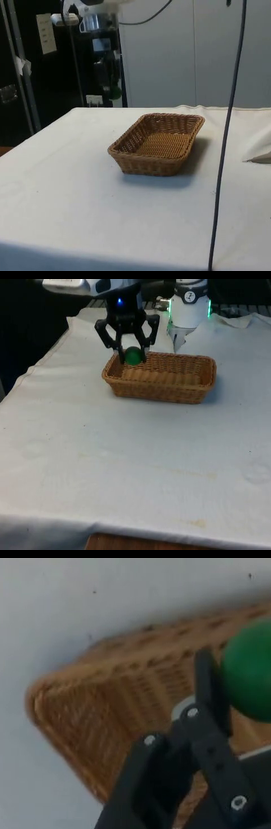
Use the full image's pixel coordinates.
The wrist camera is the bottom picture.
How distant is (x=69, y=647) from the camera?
0.465 metres

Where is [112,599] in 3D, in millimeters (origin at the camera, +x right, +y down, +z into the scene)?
(-15, -65, 428)

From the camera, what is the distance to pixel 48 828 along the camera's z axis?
0.642 m

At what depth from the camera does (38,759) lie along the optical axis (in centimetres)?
56.3

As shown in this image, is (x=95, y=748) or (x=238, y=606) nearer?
(x=238, y=606)

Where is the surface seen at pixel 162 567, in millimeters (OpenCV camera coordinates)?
(18, -83, 404)

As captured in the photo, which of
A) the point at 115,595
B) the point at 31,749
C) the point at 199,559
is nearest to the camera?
the point at 199,559

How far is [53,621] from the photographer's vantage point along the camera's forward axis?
450mm

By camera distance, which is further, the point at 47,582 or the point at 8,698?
the point at 8,698

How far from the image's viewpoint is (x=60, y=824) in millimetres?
633

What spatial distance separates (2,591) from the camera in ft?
1.437

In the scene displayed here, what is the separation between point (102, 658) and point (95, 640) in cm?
5.9

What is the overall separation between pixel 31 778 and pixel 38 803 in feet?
0.136

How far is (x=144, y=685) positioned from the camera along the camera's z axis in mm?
458

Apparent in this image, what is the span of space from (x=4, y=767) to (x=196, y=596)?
26.7 centimetres

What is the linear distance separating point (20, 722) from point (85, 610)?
140 millimetres

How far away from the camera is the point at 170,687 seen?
0.456 meters
